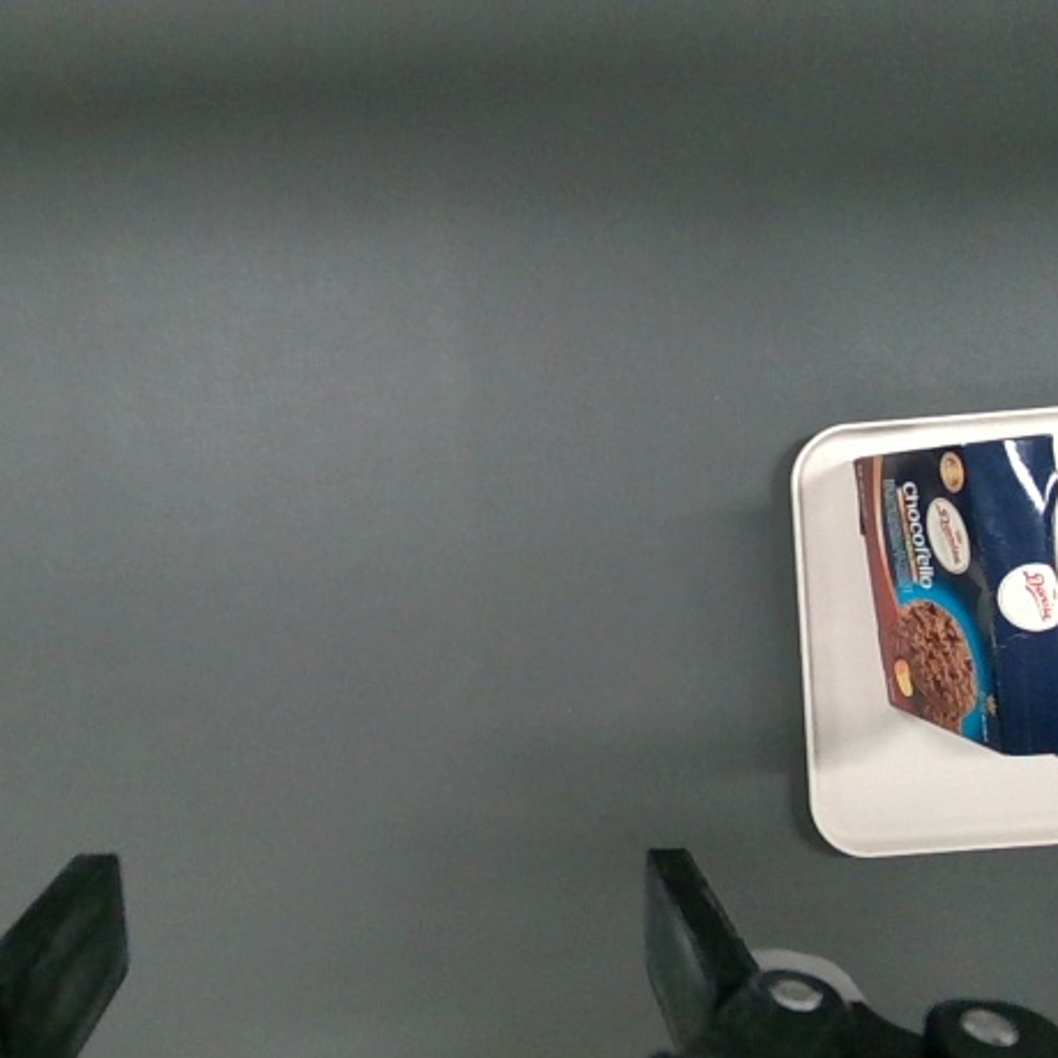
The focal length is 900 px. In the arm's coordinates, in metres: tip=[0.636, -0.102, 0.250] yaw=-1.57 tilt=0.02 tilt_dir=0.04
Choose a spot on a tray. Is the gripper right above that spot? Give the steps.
Tray: pixel (830, 784)
Going straight down, the gripper lands at: (417, 567)
Error right in the image ≈ 0.227 m
Error up in the image ≈ -0.120 m
Image right, in the arm's axes = (cos(yaw), sin(yaw)) = (cos(-1.57), sin(-1.57)) = (0.001, -1.000)
Image up, in the arm's axes = (-sin(yaw), cos(yaw)) = (1.000, 0.001)
Move = error right × image right + error up × image up = 0.227 × (0.001, -1.000) + (-0.120) × (1.000, 0.001) = (-0.120, -0.227) m
Goal = tip + move = (0.636, -0.102) + (-0.120, -0.227) = (0.516, -0.329) m
Length of the move = √((-0.120)² + (-0.227)²) = 0.257 m
Lined up (within 0.02 m)? 0.257 ≥ 0.02, so no
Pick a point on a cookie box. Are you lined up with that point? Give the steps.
Cookie box: pixel (983, 588)
Going straight down, the gripper lands at: (417, 567)
Error right in the image ≈ 0.229 m
Error up in the image ≈ 0.011 m (measured parallel to the ground, though from here the point appears below the landing spot)
Image right, in the arm's axes = (cos(yaw), sin(yaw)) = (cos(-1.57), sin(-1.57)) = (0.001, -1.000)
Image up, in the arm's axes = (-sin(yaw), cos(yaw)) = (1.000, 0.001)
Move = error right × image right + error up × image up = 0.229 × (0.001, -1.000) + 0.011 × (1.000, 0.001) = (0.011, -0.229) m
Goal = tip + move = (0.636, -0.102) + (0.011, -0.229) = (0.647, -0.331) m
Length of the move = √(0.011² + (-0.229)²) = 0.229 m
Lined up (within 0.02 m)? 0.229 ≥ 0.02, so no
